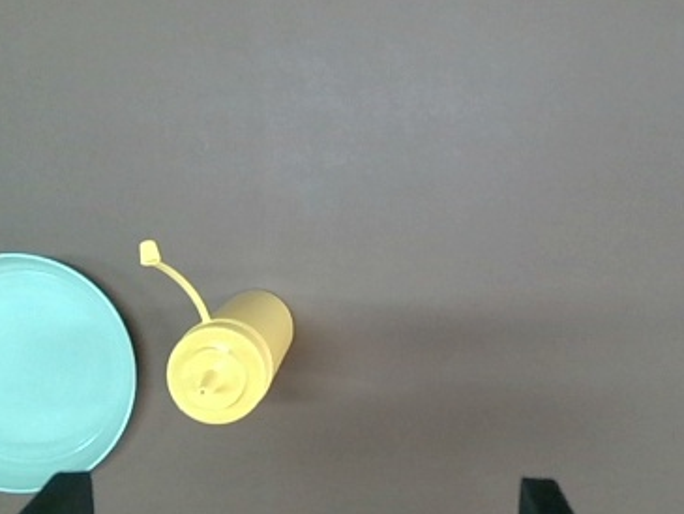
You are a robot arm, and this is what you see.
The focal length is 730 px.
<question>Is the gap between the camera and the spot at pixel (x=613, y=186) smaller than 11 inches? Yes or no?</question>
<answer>No.</answer>
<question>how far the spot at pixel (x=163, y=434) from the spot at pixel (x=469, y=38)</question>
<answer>It's about 16.4 inches.</answer>
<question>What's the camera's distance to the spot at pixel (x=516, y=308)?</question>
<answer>Maybe 23.6 inches.</answer>
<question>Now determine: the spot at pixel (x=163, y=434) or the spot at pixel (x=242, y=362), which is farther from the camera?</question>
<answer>Probably the spot at pixel (x=163, y=434).</answer>
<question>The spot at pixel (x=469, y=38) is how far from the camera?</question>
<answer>The camera is 22.9 inches from the spot at pixel (x=469, y=38).</answer>
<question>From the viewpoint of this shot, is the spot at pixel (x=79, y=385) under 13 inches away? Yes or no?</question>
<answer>No.</answer>
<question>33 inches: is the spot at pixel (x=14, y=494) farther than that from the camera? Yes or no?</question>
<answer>No.</answer>
